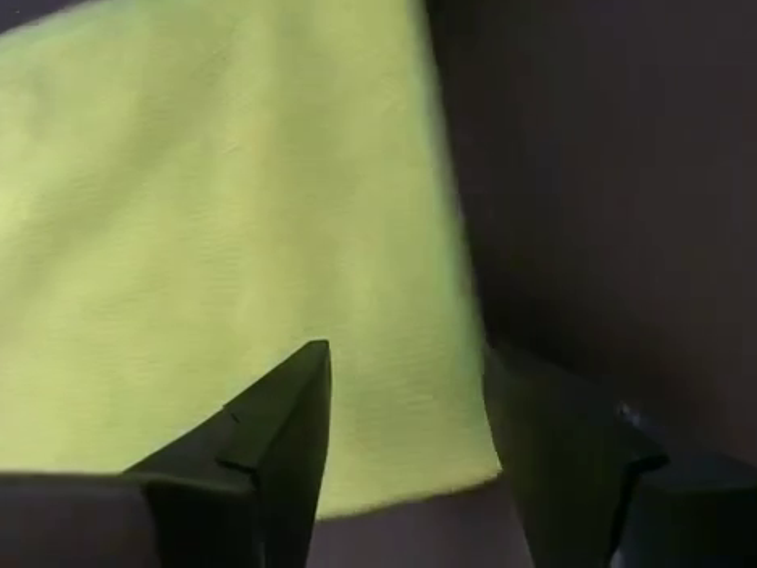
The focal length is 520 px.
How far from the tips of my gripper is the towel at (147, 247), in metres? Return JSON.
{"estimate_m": 0.087}
